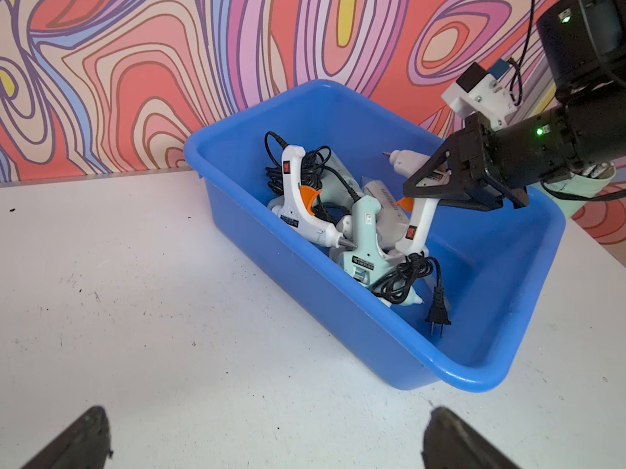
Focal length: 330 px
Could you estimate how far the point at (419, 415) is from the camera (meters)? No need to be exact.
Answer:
Approx. 0.37 meters
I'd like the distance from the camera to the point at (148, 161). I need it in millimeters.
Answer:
Approx. 531 millimeters
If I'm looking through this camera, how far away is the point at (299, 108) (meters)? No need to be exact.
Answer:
Approx. 0.53 meters
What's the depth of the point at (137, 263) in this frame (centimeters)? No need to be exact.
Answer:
Approx. 40 centimeters
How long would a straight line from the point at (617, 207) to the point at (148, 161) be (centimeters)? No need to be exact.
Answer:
Approx. 85 centimeters
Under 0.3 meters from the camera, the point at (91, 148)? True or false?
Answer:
False
